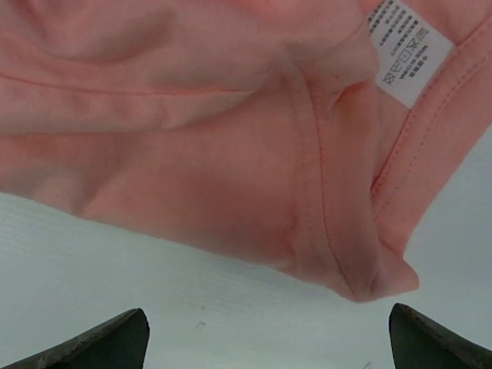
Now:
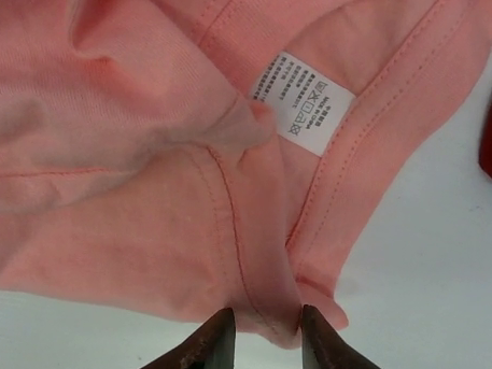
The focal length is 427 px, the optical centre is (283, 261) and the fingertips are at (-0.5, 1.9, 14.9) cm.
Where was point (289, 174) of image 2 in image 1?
[379, 122]
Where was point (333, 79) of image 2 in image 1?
[435, 26]
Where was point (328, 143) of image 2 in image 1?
[420, 95]
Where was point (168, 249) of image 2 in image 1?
[253, 189]
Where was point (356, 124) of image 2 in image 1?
[452, 75]
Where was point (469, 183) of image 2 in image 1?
out of view
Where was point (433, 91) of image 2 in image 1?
out of view
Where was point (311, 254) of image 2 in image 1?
[387, 210]
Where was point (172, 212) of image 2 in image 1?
[262, 151]
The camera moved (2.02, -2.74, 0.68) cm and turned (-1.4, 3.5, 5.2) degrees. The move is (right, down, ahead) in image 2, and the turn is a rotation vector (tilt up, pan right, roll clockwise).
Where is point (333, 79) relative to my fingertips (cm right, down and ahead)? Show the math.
In image 1: (435, 26)
Lens distortion: small
Corrected for the turn = (435, 26) rotated by (1.4, -3.5, -5.2) degrees = (386, 5)
Parallax in y = 5 - 79 = -74 px
Pixels from centre = 5 - 261 = -256 px
Depth = (focal length · move down - pixels from centre · move ahead) / parallax = (427 · (-2.74) - (-256) · 0.68) / (-74) = (-1169.98 - (-174.08)) / (-74) = -995.9 / (-74) = 13.5 cm
Right of the camera = (x - centre x) · depth / focal length = (333 - 283) · 13.5 / 427 = 1.6 cm
Down from the camera = (y - centre y) · depth / focal length = (79 - 261) · 13.5 / 427 = -5.8 cm
From the fingertips = (right, down, depth) - fingertips = (1.6, -5.8, 13.5) - (-0.5, 1.9, 14.9) = (2.1, -7.7, -1.4) cm
Would the fingertips close on that exact spot? no
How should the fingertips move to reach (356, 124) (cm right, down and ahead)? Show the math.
In image 1: (452, 75)
Lens distortion: small
Corrected for the turn = (452, 75) rotated by (1.4, -3.5, -5.2) degrees = (407, 53)
Parallax in y = 53 - 124 = -71 px
Pixels from centre = 53 - 261 = -208 px
Depth = (focal length · move down - pixels from centre · move ahead) / parallax = (427 · (-2.74) - (-208) · 0.68) / (-71) = (-1169.98 - (-141.44)) / (-71) = -1028.54 / (-71) = 14.5 cm
Right of the camera = (x - centre x) · depth / focal length = (356 - 283) · 14.5 / 427 = 2.5 cm
Down from the camera = (y - centre y) · depth / focal length = (124 - 261) · 14.5 / 427 = -4.7 cm
From the fingertips = (right, down, depth) - fingertips = (2.5, -4.7, 14.5) - (-0.5, 1.9, 14.9) = (3.0, -6.6, -0.4) cm
Would the fingertips close on that exact spot? no
